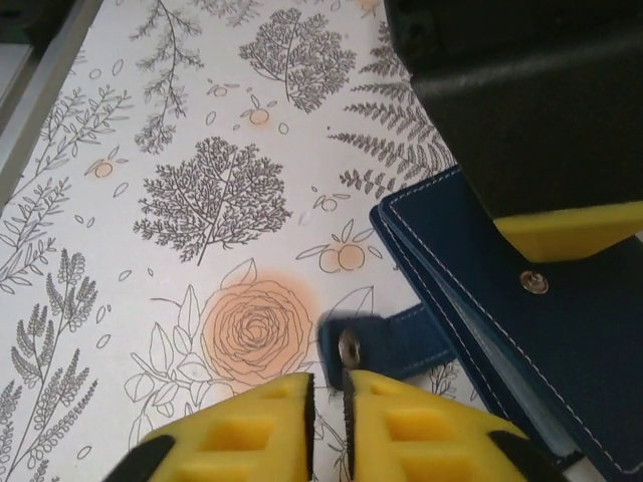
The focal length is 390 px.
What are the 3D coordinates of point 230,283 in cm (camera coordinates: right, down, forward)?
(-3.5, 1.6, 14.6)

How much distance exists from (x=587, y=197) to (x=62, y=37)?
255 mm

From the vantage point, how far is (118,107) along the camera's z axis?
186 mm

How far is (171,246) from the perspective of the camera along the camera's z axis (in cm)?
15.3

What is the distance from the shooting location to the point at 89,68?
19.8 cm

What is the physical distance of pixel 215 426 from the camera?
0.068m

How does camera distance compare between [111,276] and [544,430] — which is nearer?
[544,430]

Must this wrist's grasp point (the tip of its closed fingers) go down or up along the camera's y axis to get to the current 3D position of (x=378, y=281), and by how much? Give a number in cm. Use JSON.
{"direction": "up", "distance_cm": 2.1}

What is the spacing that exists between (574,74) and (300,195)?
107 millimetres

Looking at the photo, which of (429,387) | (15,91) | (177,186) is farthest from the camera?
(15,91)

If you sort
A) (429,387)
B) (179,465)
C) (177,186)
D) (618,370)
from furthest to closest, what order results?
(177,186)
(429,387)
(618,370)
(179,465)

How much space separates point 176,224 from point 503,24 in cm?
13.0

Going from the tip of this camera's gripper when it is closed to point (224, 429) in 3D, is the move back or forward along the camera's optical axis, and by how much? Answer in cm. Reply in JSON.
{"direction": "back", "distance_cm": 2.3}

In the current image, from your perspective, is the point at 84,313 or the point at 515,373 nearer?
the point at 515,373

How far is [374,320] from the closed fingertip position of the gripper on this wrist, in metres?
0.043

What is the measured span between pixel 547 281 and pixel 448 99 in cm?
7.3

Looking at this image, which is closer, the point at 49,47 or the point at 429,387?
the point at 429,387

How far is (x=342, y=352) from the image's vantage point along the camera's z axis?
0.385 ft

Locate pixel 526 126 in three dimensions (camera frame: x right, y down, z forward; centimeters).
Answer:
(4.0, -2.3, 7.8)

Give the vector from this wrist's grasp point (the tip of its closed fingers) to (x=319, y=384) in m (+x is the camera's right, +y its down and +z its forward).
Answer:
(-0.003, 0.012, 0.036)

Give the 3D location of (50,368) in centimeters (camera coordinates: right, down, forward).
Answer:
(-9.4, 4.4, 13.4)

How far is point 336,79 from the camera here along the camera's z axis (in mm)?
190

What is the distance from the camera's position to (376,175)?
0.542 feet

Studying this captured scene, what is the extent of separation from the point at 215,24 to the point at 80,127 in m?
0.090

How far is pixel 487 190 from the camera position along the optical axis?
88 millimetres

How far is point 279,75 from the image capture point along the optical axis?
0.632 ft

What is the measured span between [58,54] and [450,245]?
0.720 feet
